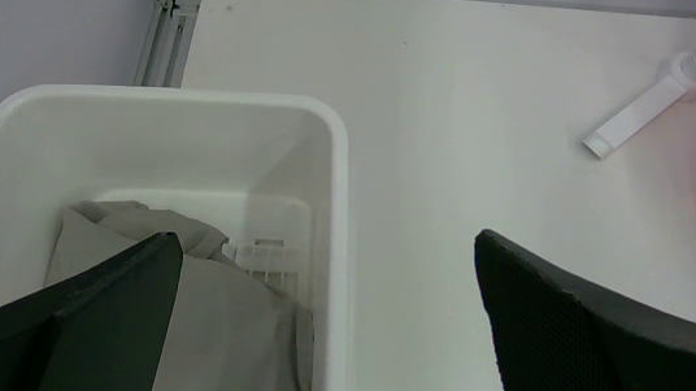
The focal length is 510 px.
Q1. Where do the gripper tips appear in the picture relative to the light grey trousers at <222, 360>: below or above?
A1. The gripper tips appear above the light grey trousers at <222, 360> in the picture.

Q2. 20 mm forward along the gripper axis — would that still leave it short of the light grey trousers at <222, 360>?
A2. Yep

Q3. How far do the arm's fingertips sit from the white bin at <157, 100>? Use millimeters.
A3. The white bin at <157, 100> lies roughly 293 mm from the fingertips.

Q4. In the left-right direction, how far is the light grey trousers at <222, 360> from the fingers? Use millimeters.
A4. The off-center distance of the light grey trousers at <222, 360> from the gripper centerline is 73 mm to the left.

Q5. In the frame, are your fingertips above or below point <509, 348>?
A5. The fingertips appear above point <509, 348> in the frame.

